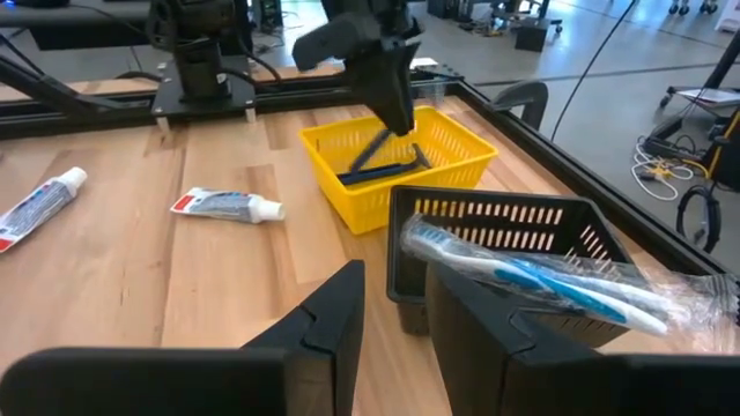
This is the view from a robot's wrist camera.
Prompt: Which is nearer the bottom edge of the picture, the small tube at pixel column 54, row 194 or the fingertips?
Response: the fingertips

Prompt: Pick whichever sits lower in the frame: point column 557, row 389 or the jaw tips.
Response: point column 557, row 389

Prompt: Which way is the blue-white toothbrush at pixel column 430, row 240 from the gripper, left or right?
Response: right

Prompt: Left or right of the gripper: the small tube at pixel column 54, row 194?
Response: left

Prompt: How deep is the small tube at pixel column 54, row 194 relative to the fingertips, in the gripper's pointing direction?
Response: 22.0 cm

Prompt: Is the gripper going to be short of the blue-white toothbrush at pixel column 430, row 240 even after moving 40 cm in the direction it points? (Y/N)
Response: N

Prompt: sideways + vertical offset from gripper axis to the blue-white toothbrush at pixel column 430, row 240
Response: right: 3.5 cm, then down: 5.9 cm

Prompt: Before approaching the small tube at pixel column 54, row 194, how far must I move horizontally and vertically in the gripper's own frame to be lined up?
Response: left: 29.0 cm, then down: 4.8 cm

